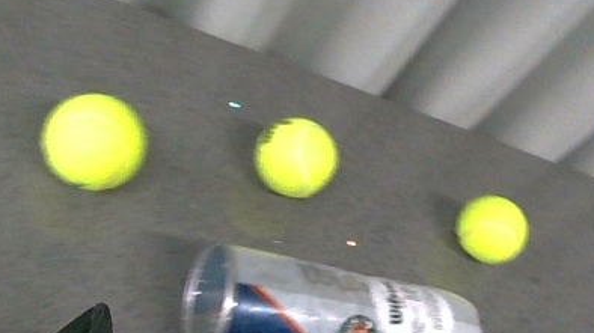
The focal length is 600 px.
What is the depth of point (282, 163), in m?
0.49
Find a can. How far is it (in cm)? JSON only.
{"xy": [260, 309], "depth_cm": 35.0}
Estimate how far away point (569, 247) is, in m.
0.73
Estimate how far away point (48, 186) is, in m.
0.42
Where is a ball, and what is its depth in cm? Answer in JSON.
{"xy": [92, 136], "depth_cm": 39.4}
